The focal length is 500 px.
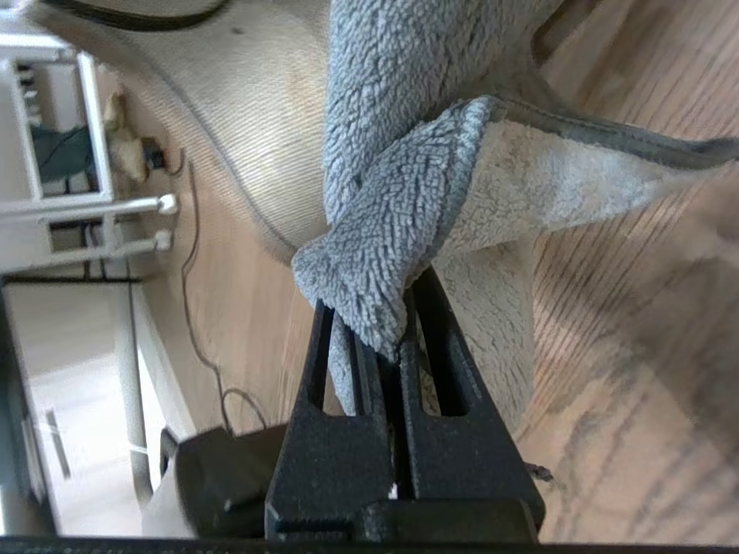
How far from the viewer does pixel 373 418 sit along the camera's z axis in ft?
0.269

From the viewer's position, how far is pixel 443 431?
0.079 m

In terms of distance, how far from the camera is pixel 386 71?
0.108 meters

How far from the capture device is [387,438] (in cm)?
8.0

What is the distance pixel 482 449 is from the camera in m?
0.077

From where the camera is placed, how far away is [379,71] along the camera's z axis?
10.7 cm

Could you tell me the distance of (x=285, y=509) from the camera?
68 mm

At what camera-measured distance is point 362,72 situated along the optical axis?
10.8 cm

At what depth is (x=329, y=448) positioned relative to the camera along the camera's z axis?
3.00 inches
